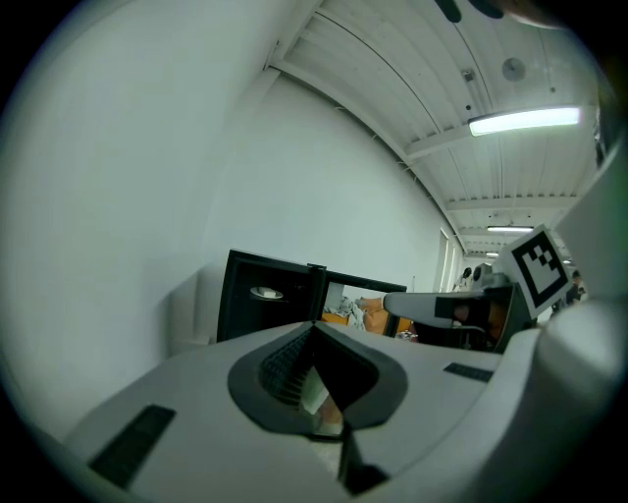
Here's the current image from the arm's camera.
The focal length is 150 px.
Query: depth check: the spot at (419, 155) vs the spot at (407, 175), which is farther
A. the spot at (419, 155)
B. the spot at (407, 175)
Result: B
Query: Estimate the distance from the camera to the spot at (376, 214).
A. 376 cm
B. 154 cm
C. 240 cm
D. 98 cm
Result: B
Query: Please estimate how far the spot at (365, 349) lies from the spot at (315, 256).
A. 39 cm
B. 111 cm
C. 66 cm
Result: B
